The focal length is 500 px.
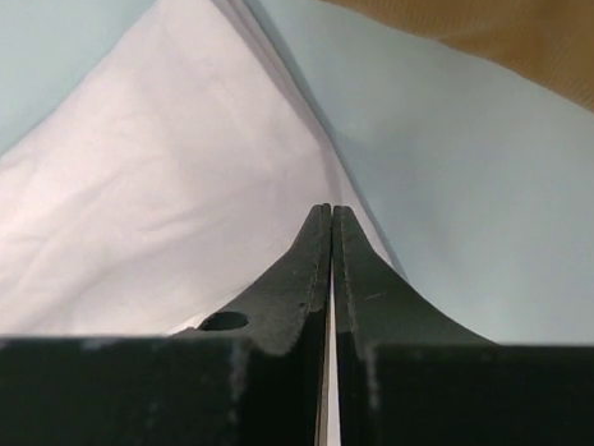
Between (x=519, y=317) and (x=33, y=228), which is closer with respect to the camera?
(x=519, y=317)

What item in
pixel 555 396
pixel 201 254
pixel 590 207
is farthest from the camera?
pixel 201 254

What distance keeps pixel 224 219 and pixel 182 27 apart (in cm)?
7.7

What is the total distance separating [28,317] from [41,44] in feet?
0.457

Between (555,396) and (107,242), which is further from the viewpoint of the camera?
(107,242)

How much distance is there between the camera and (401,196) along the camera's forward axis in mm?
177

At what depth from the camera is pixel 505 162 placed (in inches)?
6.26

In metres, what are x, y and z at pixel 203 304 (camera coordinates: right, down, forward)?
(-0.041, 0.036, 0.223)

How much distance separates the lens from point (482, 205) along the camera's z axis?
166 mm

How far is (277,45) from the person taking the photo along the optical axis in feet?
0.609

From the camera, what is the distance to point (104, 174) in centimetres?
23.0

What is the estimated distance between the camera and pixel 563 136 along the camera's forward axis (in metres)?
0.150

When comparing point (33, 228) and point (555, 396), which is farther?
point (33, 228)

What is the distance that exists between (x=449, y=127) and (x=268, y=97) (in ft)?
0.223

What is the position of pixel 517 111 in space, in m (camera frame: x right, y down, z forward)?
(0.071, -0.036, 0.155)

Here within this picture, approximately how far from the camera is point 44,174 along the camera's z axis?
0.804 ft

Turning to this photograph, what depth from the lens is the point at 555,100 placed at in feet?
0.491

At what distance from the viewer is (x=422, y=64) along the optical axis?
0.164 m

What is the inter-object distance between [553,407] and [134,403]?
0.104ft

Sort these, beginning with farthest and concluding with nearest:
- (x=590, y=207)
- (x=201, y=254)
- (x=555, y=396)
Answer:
(x=201, y=254) > (x=590, y=207) > (x=555, y=396)

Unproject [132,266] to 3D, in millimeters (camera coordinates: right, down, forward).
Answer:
(-75, 20, 235)

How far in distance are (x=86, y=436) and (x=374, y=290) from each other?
2.38 inches

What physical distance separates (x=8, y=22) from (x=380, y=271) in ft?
0.737
